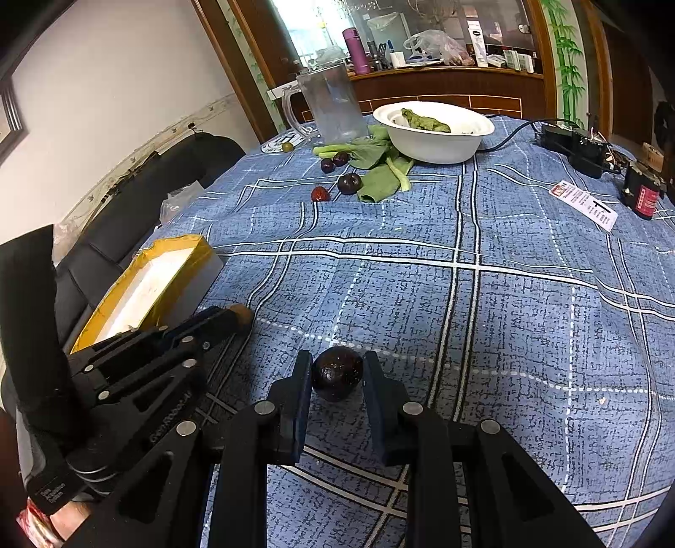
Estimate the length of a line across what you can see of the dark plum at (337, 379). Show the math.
Physical size ~ 2.7 cm
Edge pixels: (337, 345), (337, 401)
Apparent size = 401 - 345 = 56 px
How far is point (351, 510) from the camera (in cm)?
9.5
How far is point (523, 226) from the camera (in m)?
0.17
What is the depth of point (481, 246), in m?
0.17
